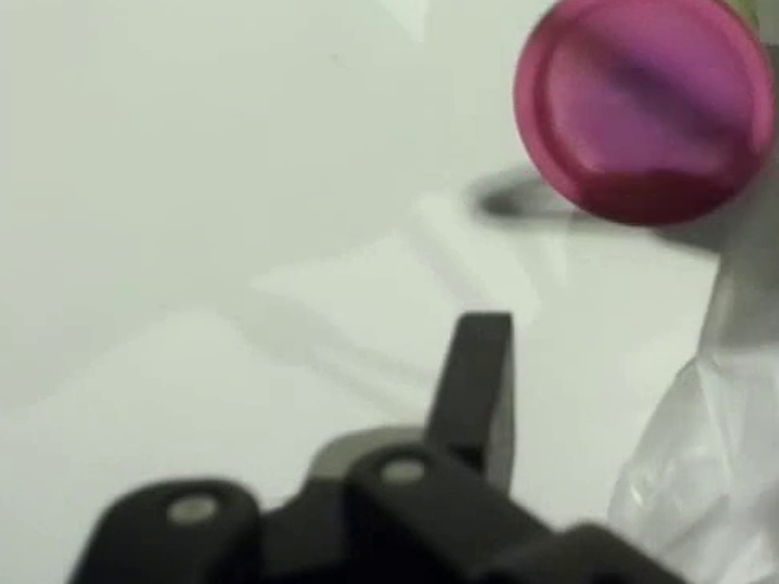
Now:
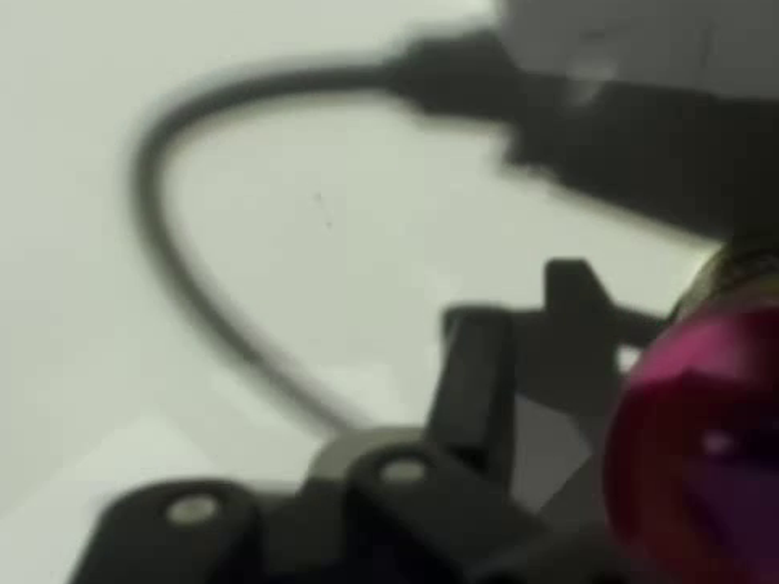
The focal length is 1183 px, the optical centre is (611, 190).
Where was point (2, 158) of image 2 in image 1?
[137, 107]
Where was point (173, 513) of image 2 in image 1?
on the gripper
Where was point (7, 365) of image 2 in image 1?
[199, 247]
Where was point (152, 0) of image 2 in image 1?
out of view
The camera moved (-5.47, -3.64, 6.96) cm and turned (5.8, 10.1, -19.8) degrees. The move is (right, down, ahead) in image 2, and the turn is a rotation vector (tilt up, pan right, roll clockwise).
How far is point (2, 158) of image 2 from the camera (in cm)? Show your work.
In image 1: (137, 107)
Lens distortion: small
Corrected for the turn = (137, 107) rotated by (-5.8, -10.1, 19.8) degrees = (-74, 17)
Shift in y = 17 − 158 = -141 px
Pixels from centre = 17 − 190 = -173 px
Depth = (focal length × move down − pixels from centre × move ahead) / shift = (1183 × (-3.64) − (-173) × 6.96) / (-141) = (-4306.12 − (-1204.08)) / (-141) = -3102.04 / (-141) = 22.0 cm
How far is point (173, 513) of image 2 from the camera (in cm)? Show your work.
In image 1: it moves with the camera, so can't triangulate
Depth ≈ 10.5 cm
